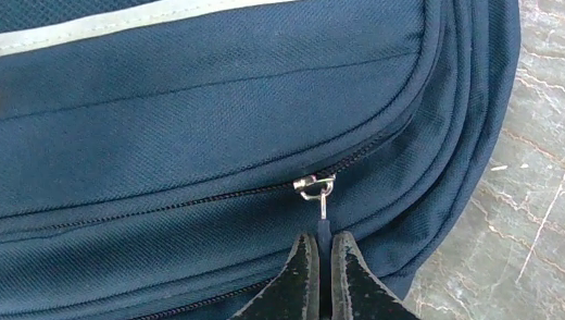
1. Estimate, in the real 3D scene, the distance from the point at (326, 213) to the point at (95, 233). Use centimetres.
8
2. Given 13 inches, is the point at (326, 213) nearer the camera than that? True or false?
True
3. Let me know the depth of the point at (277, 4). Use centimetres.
15
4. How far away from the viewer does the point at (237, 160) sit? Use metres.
0.15
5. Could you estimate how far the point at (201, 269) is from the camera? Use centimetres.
16
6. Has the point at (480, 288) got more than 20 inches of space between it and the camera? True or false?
False
